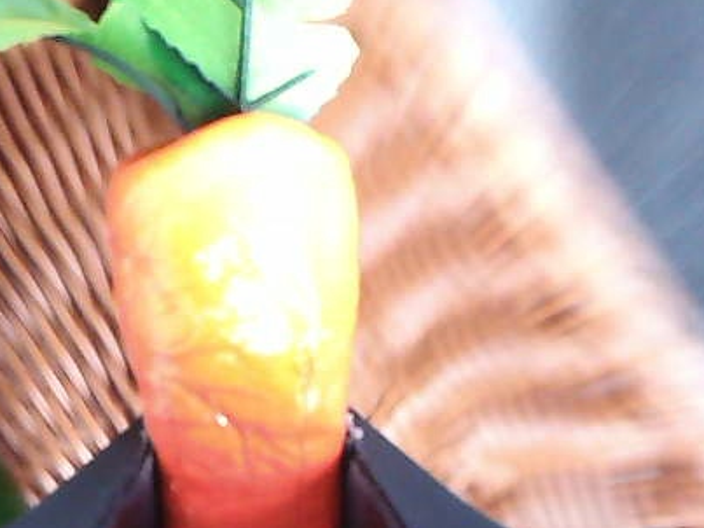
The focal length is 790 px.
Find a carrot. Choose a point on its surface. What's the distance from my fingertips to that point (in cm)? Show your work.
Where the fingertips would meet: pixel (257, 464), depth ≈ 12.3 cm
Carrot: pixel (231, 219), depth ≈ 10.0 cm
Forward = object depth - fingertip depth = 10.0 - 12.3 = -2.3 cm
Right of the fingertips ≈ -0.3 cm
Down from the fingertips ≈ -3.7 cm
Total distance = √(forward² + right² + down²) = √((-2.3)² + (-0.3)² + (-3.7)²) = 4.4 cm
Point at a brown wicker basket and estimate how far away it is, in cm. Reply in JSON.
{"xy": [538, 361], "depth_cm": 17.2}
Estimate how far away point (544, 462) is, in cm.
18.5
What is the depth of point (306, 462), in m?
0.11
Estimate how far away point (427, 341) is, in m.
0.19
